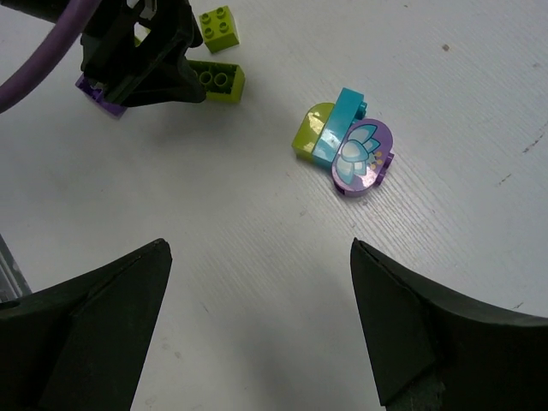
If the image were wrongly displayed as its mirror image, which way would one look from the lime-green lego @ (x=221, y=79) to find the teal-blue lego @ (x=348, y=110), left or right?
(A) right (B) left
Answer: B
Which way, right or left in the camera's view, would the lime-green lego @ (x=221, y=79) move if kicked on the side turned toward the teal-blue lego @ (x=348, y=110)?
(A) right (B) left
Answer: B
